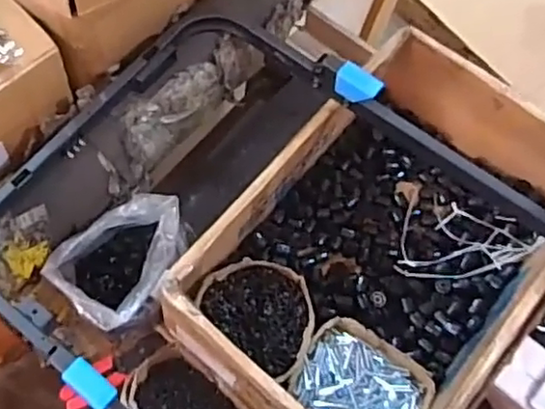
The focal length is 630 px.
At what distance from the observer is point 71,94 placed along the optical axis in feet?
2.73

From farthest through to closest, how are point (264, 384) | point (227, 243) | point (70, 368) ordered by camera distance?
point (227, 243)
point (264, 384)
point (70, 368)

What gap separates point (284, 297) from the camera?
2.809 feet

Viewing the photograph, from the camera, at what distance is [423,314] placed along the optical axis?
2.985 ft

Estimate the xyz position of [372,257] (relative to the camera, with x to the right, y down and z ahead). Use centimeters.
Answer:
(14.4, 7.7, 95.5)

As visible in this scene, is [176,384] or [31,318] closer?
[31,318]

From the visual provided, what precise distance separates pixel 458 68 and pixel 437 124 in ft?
0.40

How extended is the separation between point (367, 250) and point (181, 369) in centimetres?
32.6

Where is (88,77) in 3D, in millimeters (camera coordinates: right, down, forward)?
(-257, -178, 854)

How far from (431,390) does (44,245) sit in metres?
0.52

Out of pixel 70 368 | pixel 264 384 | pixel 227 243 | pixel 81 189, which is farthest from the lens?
pixel 227 243

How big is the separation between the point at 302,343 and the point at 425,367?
0.516 feet

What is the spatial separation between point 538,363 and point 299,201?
377 millimetres

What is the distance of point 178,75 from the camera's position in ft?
2.72

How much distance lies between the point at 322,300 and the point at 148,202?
28.3 cm

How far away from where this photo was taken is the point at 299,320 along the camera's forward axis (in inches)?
33.36

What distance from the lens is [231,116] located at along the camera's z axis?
1.12 m

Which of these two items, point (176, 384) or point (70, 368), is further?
point (176, 384)

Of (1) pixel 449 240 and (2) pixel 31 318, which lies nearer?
(2) pixel 31 318

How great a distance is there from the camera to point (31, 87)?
0.76m

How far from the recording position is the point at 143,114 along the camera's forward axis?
32.25 inches

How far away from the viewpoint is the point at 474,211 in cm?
98.8

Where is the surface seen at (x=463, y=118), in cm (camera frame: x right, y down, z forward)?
(27.9, -12.8, 98.6)
